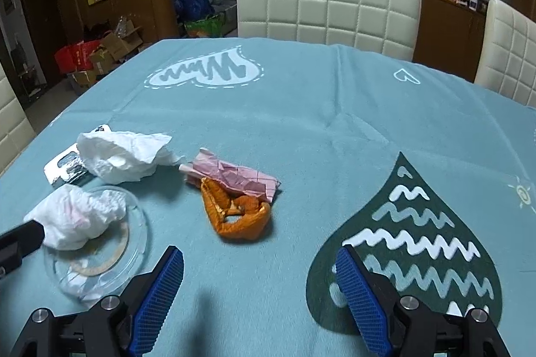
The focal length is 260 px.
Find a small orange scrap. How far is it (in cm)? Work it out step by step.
Pixel: (218, 206)
Opposite edges: (203, 202), (264, 228)
Apparent size = √((264 - 203)² + (228 - 202)²) = 66 px
Real size ≈ 4.2 cm
Depth = focal length × real size / apparent size = 260 × 4.2 / 66 = 16.5 cm
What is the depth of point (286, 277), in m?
0.144
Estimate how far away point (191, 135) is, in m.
0.236
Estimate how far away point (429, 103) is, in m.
0.273
